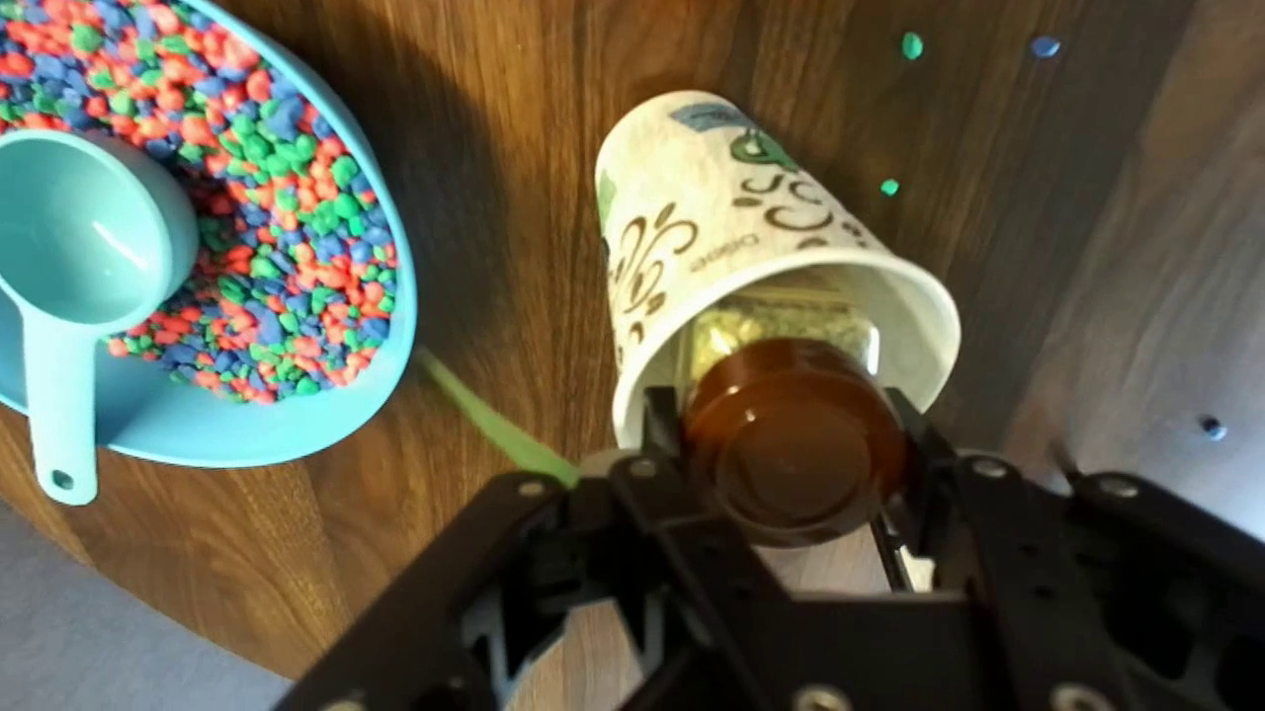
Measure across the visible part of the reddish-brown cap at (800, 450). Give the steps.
Physical span ≈ 4.3 cm
Endpoints: (714, 365), (869, 519)
Apparent span = √((869 - 714)² + (519 - 365)²) = 218 px
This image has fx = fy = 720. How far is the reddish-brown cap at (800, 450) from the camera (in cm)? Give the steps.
Distance from the camera = focal length · physical span / apparent span = 720 · 4.3 / 218 = 14.2 cm
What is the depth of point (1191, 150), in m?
0.266
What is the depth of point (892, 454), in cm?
14.1
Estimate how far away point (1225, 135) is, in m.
0.262
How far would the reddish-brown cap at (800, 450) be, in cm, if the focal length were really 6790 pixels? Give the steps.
Distance from the camera = focal length · physical span / apparent span = 6790 · 4.3 / 218 = 133.9 cm
